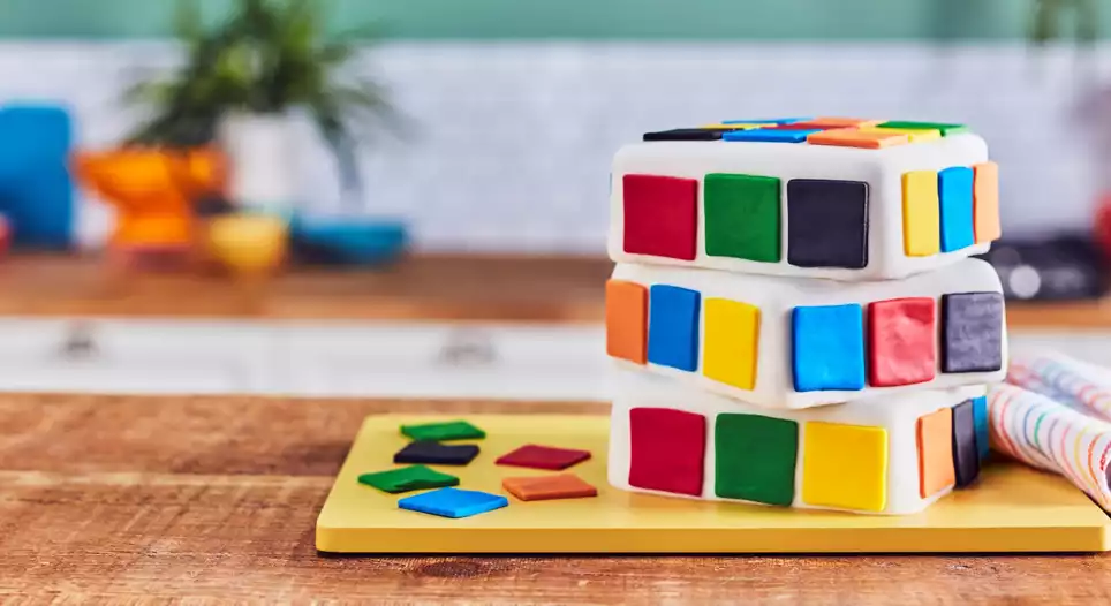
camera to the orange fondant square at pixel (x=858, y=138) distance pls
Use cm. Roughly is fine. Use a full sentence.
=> Judging by eye, the orange fondant square at pixel (x=858, y=138) is 101 cm from the camera.
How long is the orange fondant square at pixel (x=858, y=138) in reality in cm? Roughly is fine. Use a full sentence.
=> Along its longest axis, the orange fondant square at pixel (x=858, y=138) measures 5 cm.
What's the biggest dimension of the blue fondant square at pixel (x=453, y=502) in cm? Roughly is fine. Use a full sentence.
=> At full length, the blue fondant square at pixel (x=453, y=502) measures close to 5 cm.
